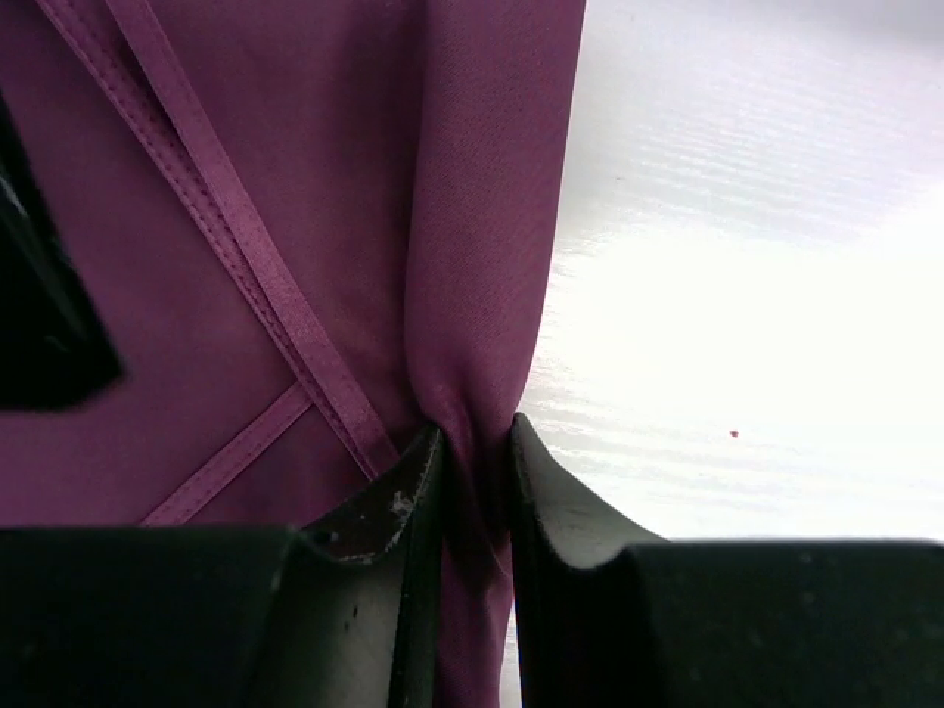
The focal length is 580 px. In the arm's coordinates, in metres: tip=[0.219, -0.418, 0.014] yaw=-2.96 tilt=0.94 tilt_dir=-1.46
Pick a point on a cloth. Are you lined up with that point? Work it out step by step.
Cloth: at (297, 177)
Spot straight below the gripper: (473, 428)
Error right in the picture ≈ -0.046 m
Error up in the picture ≈ 0.066 m
Picture right, in the arm's axes = (cos(yaw), sin(yaw)) = (cos(-2.96), sin(-2.96)) = (-0.984, -0.181)
Picture up, in the arm's axes = (-sin(yaw), cos(yaw)) = (0.181, -0.984)
Move = error right × picture right + error up × picture up = -0.046 × (-0.984, -0.181) + 0.066 × (0.181, -0.984) = (0.057, -0.057) m
Target = tip + move = (0.219, -0.418) + (0.057, -0.057) = (0.276, -0.475) m
Length of the move = √(0.057² + (-0.057)²) = 0.081 m
Lined up (within 0.02 m)? 0.081 ≥ 0.02, so no
